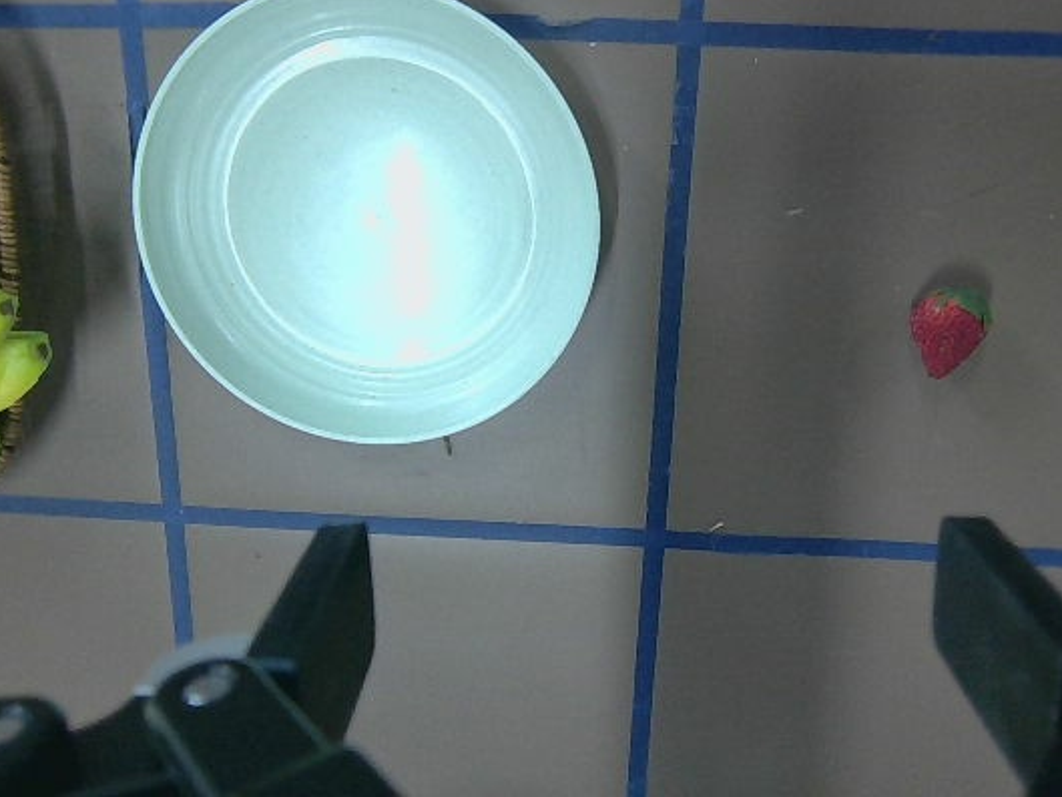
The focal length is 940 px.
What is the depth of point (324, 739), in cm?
8.5
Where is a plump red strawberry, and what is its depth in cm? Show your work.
Location: (954, 316)
Edges: (916, 343), (988, 311)
Size in pixels = √((988 − 916)² + (343 − 311)²) = 79 px
Actual size ≈ 3.3 cm
Distance from the camera = focal length × actual size ÷ size in pixels = 940 × 3.3 ÷ 79 = 39.3 cm
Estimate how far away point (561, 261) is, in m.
0.406
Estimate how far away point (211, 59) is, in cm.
38.2
